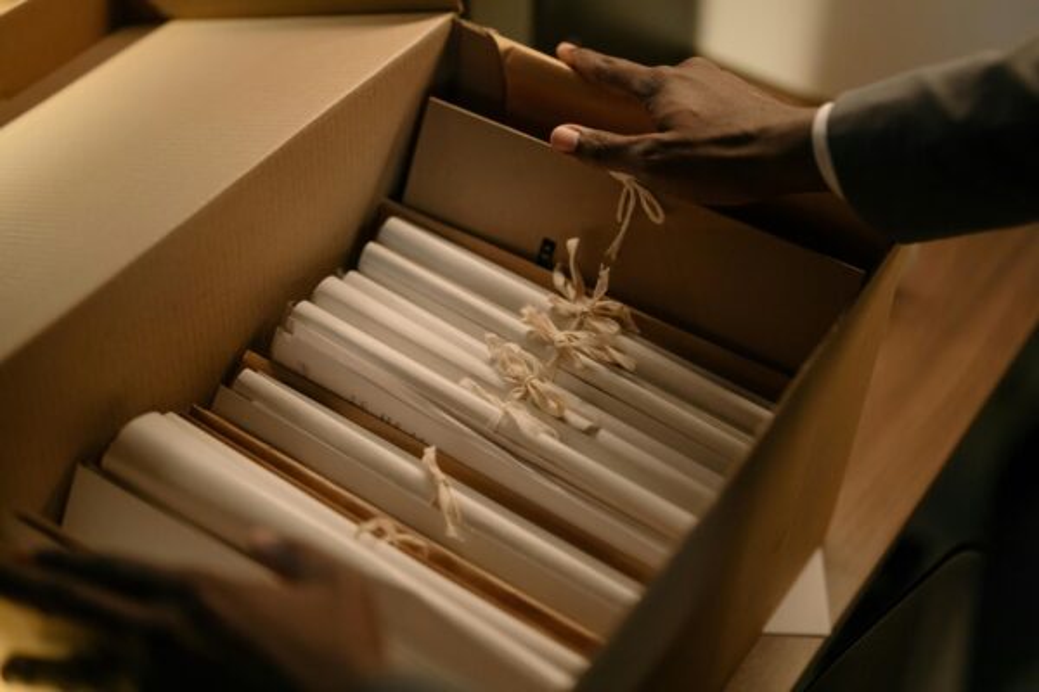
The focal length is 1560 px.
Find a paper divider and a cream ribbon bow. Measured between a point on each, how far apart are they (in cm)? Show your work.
Paper divider: at (451, 469), depth ≈ 100.7 cm
Cream ribbon bow: at (574, 343), depth ≈ 104.5 cm
Gap across the image ≈ 11.5 cm
Depth gap = 104.5 − 100.7 = 3.8 cm
Total distance = √(gap across the image² + depth gap²) = √(11.5² + 3.8²) = 12.1 cm
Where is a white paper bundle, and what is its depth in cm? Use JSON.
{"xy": [414, 502], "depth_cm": 98.8}
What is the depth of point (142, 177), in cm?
101.6
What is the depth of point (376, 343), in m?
1.053
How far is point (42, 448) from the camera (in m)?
0.965
